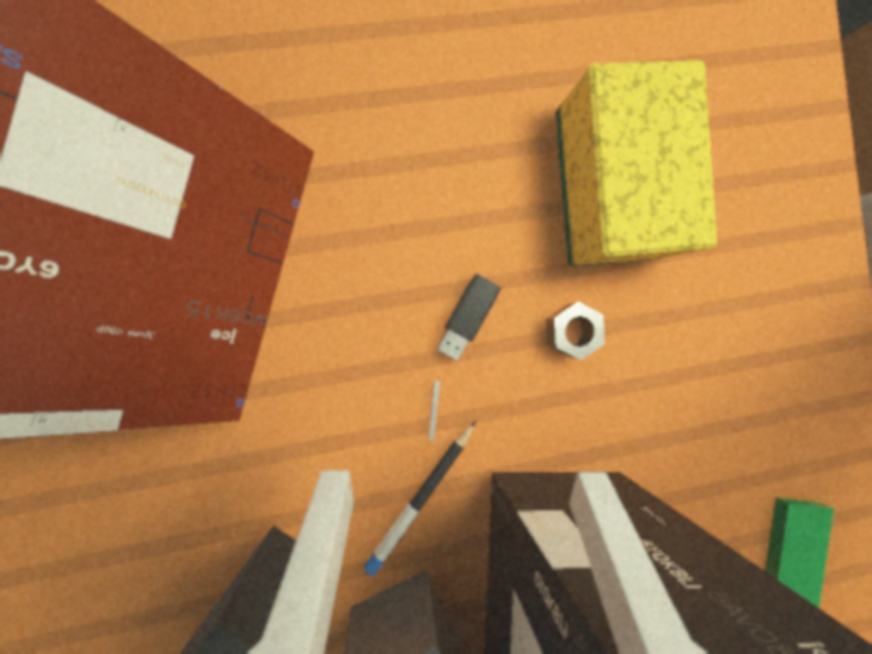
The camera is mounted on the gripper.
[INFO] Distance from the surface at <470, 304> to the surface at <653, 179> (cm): 10
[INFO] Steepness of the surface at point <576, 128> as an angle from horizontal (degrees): 90
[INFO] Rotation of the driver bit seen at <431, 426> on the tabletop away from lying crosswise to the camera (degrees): 84
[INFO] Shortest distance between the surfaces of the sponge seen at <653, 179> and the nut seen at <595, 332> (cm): 2
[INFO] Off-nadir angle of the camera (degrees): 6
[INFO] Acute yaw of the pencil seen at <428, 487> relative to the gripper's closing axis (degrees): 54
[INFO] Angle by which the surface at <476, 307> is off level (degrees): 1
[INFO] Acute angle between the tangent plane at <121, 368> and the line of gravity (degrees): 36
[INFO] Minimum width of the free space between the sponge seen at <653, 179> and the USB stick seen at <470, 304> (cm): 4
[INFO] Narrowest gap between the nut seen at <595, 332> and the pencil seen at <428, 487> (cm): 6
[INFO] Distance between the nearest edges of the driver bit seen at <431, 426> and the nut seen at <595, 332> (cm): 6
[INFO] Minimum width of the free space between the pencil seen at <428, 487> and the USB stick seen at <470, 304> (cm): 3
